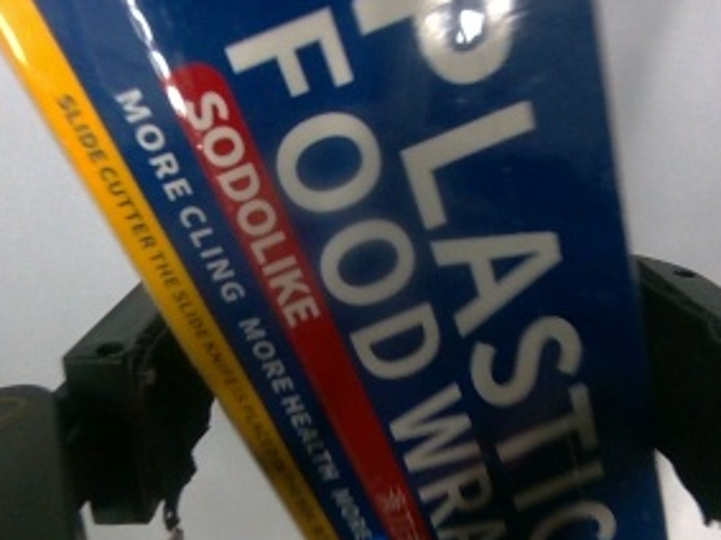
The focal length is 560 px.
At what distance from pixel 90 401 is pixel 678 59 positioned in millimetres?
121

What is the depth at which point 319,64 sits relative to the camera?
0.167 feet

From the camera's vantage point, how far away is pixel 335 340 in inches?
2.49

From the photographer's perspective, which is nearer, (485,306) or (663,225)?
(485,306)

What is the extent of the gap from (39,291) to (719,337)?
121 mm

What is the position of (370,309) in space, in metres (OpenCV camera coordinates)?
(0.001, 0.004, 0.062)

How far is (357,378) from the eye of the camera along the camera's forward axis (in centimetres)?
6.6

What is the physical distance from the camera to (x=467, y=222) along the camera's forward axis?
0.06 meters

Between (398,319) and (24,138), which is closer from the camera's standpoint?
(398,319)

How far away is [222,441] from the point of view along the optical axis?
138 millimetres

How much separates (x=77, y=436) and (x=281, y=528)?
0.10 meters

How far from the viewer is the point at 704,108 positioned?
0.12 m

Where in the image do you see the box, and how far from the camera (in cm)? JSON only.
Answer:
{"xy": [396, 212], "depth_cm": 5.8}

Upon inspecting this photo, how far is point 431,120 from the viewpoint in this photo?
0.06 metres

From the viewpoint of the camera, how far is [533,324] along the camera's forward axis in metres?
0.07

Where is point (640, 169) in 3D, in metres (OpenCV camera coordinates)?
(0.061, -0.022, 0.120)

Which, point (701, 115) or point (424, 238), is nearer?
point (424, 238)

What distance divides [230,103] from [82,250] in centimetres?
7.7
